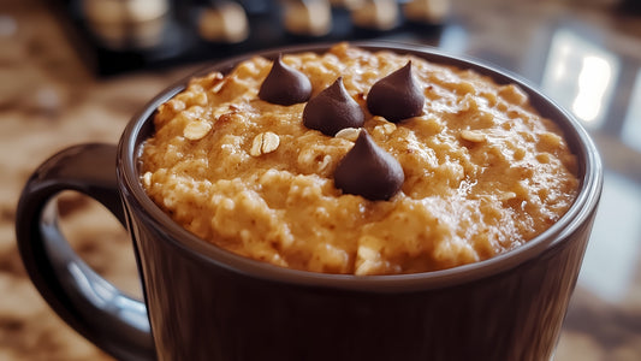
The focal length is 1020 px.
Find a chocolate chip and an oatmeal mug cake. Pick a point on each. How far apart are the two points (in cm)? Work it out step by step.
Chocolate chip: pixel (369, 171), depth ≈ 18.0 cm
Oatmeal mug cake: pixel (357, 163), depth ≈ 18.1 cm
Difference across the image ≈ 0.3 cm
Depth difference = 18.1 − 18.0 = 0.1 cm
Distance = √(difference across the image² + depth difference²) = √(0.3² + 0.1²) = 0.3 cm
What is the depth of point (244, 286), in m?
0.167
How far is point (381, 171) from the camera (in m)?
0.181
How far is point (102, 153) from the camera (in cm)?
21.0
